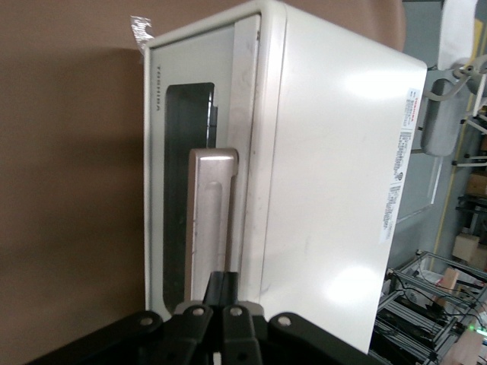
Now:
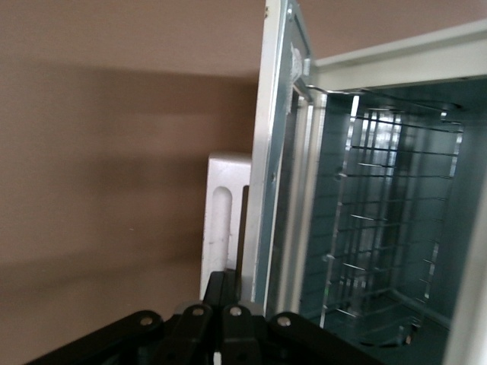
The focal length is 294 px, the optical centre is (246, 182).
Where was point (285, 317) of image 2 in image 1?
on the gripper
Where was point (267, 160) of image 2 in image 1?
moved
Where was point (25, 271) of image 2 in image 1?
out of view
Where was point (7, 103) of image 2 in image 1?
out of view
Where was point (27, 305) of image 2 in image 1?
out of view
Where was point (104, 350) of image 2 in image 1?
on the gripper
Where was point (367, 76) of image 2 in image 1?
[182, 55]
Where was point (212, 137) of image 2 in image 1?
[55, 116]
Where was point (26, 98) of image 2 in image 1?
out of view
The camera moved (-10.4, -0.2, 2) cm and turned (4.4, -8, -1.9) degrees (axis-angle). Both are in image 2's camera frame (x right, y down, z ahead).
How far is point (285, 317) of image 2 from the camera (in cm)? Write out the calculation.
Match in image 1: it moves with the camera, so can't triangulate
Estimated depth ≈ 10.3 cm
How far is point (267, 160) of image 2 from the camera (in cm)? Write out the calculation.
Match in image 1: it moved, so can't triangulate
Estimated depth ≈ 12.8 cm
